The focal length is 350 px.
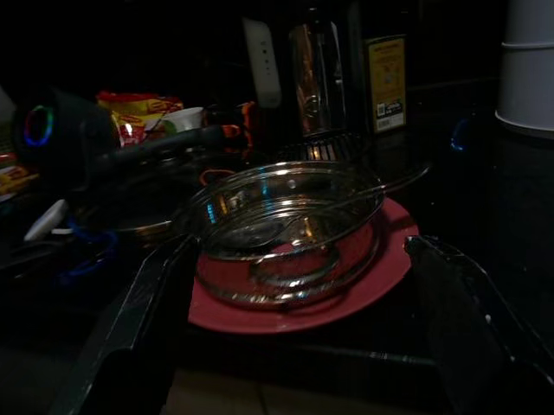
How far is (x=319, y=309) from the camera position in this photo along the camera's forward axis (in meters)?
0.220

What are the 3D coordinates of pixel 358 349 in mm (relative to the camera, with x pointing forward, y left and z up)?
(202, -46, -83)

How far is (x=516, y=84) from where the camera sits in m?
0.459

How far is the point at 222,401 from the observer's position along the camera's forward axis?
1.049 ft

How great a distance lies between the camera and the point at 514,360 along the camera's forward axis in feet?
0.200

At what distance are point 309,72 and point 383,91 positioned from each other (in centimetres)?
17.1

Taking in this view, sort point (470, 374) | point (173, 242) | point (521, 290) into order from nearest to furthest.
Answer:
1. point (470, 374)
2. point (173, 242)
3. point (521, 290)

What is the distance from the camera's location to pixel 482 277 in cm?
7.8

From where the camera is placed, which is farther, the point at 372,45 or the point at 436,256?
the point at 372,45

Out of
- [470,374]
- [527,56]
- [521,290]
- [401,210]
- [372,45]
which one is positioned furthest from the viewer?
[372,45]

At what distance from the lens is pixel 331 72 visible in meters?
0.456

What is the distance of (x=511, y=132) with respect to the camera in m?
0.484

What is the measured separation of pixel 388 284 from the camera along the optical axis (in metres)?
0.222

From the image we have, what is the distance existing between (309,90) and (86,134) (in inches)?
15.23

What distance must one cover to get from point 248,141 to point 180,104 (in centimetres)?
19.4

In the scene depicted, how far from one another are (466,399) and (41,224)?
0.490 meters

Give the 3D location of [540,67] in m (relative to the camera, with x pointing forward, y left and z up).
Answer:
(0.421, -0.315, 0.165)

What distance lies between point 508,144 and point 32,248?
1.965 feet

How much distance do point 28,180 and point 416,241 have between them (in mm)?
760

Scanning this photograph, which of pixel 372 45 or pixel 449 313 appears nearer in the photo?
pixel 449 313

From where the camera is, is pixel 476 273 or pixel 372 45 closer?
pixel 476 273

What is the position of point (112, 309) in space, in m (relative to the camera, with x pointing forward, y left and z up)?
(0.071, 0.033, -0.021)

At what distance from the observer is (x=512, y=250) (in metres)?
0.257
